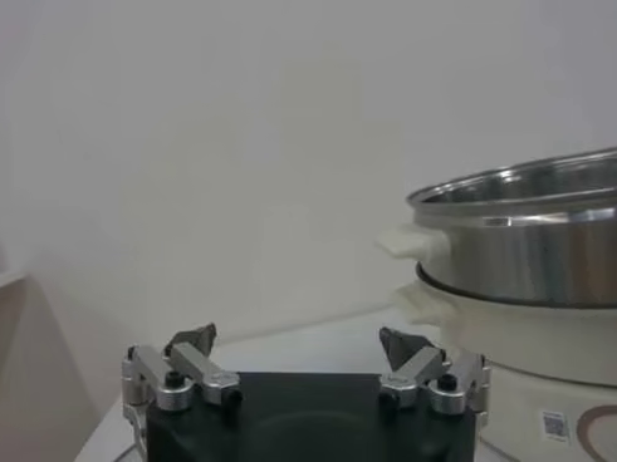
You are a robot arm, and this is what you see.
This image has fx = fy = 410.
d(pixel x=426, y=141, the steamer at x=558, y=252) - 46 cm
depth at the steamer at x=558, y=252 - 28 cm
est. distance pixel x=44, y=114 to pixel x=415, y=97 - 61 cm
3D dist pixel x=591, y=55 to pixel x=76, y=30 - 84 cm
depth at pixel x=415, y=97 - 69 cm
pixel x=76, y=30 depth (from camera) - 64 cm
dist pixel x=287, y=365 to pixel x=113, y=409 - 26 cm
